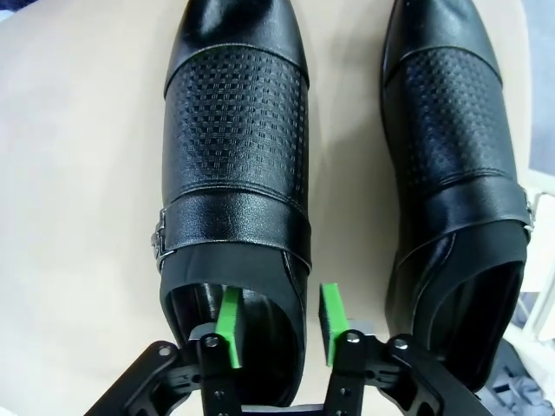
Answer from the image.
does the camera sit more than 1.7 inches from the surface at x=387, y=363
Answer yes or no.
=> Yes.
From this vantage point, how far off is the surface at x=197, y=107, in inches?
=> About 5.7 inches.
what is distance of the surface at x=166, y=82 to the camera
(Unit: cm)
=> About 16.3 centimetres.
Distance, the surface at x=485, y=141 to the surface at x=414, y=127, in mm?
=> About 38 millimetres.
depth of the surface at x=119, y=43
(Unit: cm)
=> About 17.8 centimetres.
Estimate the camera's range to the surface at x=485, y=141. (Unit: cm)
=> About 12.9 centimetres.
